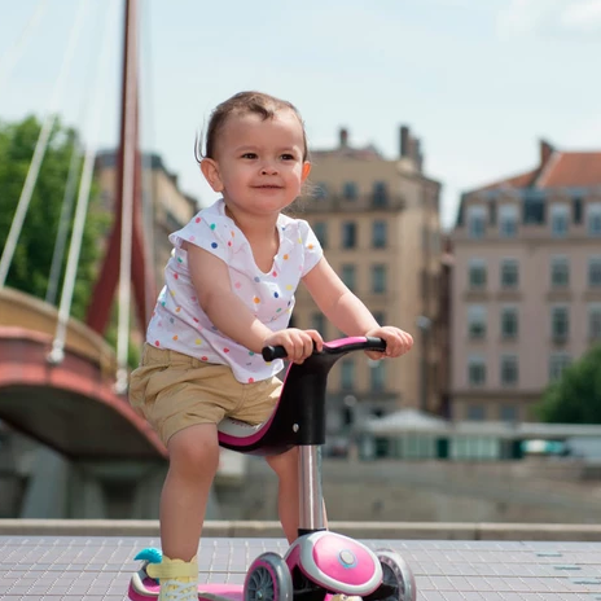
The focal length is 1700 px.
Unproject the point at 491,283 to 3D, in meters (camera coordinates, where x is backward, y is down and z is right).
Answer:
(-69.55, -0.72, 7.84)

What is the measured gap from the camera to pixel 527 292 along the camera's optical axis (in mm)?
69055

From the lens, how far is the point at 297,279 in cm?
486

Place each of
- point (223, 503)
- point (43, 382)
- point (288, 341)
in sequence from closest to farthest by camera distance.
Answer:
1. point (288, 341)
2. point (43, 382)
3. point (223, 503)

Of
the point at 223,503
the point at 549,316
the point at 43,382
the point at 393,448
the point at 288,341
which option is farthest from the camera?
the point at 549,316

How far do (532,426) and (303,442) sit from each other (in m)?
54.2

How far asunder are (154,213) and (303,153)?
68.7 metres

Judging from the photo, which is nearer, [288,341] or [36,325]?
[288,341]

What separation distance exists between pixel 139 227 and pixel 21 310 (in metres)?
5.35

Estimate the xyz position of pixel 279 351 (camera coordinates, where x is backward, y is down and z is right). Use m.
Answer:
(-4.31, 0.13, -0.05)

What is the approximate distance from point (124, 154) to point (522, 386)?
4173 cm

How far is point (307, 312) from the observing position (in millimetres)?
71007

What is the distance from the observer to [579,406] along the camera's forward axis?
5987 cm

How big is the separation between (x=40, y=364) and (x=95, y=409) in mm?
6794

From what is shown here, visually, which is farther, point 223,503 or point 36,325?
point 223,503

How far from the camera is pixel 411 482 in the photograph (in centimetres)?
4473

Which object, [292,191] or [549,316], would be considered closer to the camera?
[292,191]

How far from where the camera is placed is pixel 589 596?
17.1 feet

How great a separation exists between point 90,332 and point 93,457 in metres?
10.6

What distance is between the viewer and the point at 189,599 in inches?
178

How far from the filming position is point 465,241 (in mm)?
69601

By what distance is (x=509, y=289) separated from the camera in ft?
228

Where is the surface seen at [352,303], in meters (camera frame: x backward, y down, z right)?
(-4.97, 0.01, 0.15)
